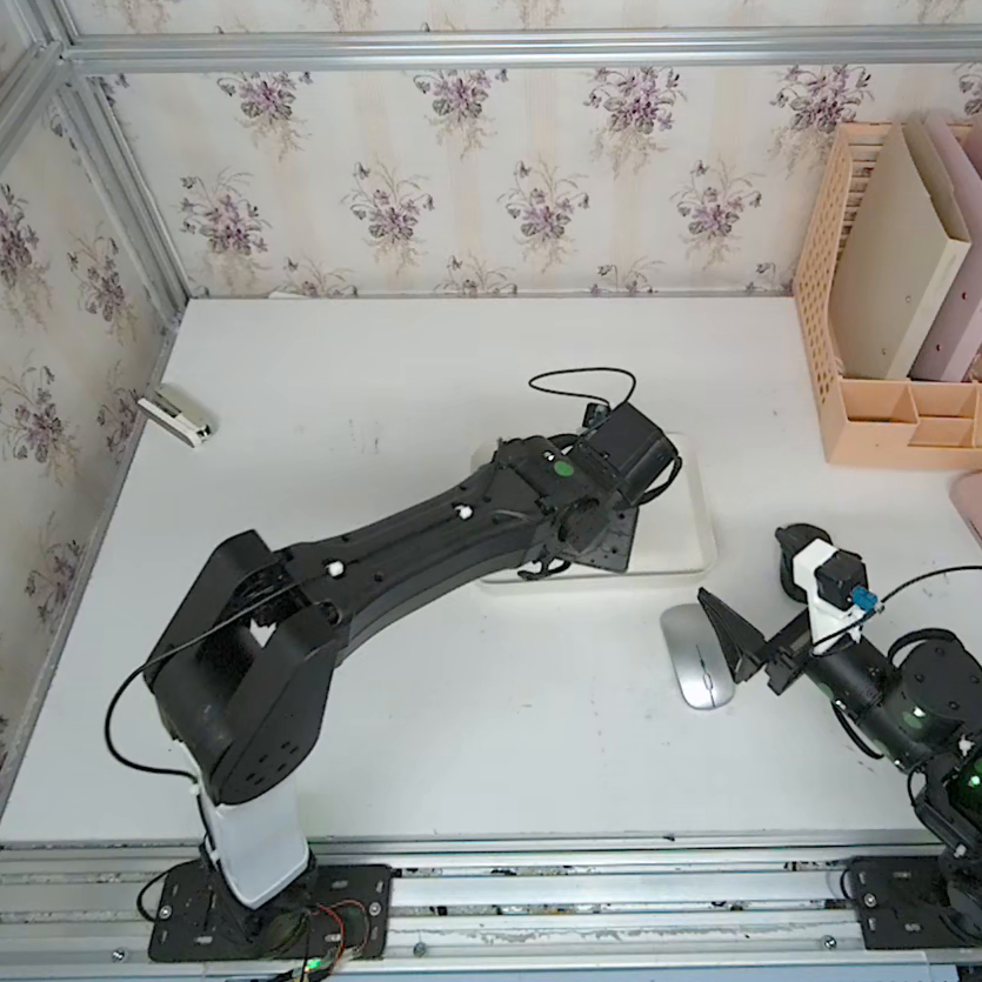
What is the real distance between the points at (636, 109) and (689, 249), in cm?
23.4
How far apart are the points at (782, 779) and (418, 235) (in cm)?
80.5
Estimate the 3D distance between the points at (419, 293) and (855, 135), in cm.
63.1
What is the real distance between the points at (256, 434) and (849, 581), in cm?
74.1
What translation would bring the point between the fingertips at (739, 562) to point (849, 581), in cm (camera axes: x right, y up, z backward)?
5.4, 1.5, 13.2
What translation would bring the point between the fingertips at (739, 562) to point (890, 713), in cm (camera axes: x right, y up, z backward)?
8.4, -8.2, 13.2
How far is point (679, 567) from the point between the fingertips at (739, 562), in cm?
19.6
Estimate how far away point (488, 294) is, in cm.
126.6
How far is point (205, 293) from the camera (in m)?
1.260
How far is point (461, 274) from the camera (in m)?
1.243
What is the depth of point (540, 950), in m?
0.733
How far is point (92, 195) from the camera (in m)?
1.071
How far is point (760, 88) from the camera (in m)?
1.048
